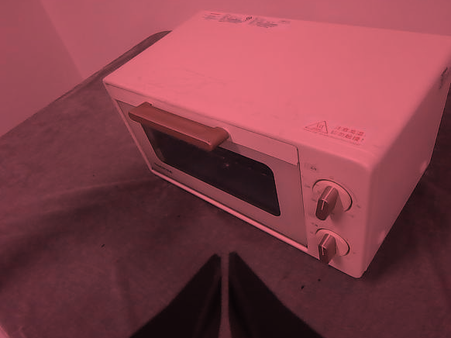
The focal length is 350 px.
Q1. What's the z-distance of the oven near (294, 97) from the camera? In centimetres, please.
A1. roughly 34.4 centimeters

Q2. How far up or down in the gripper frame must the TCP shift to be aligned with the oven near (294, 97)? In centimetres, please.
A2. up: 2.5 centimeters

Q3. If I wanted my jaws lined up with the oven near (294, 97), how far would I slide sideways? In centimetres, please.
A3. right: 7.0 centimeters

